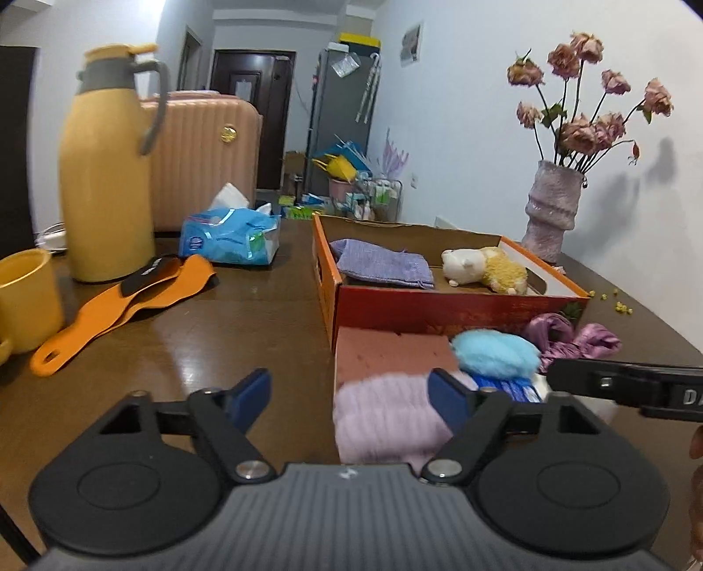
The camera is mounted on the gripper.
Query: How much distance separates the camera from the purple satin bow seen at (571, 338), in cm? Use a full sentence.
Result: The camera is separated from the purple satin bow seen at (571, 338) by 29.4 cm.
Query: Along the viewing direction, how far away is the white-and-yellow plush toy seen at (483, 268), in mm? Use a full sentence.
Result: The camera is separated from the white-and-yellow plush toy seen at (483, 268) by 466 mm.
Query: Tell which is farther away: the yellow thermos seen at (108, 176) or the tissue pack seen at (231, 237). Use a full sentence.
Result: From the camera's viewpoint, the farther of the yellow thermos seen at (108, 176) and the tissue pack seen at (231, 237) is the tissue pack.
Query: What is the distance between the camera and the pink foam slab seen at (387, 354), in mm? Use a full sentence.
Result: The pink foam slab seen at (387, 354) sits 256 mm from the camera.
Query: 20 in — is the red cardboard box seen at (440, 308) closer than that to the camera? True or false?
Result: True
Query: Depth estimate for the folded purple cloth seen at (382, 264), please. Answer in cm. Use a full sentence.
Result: The depth of the folded purple cloth seen at (382, 264) is 43.4 cm.
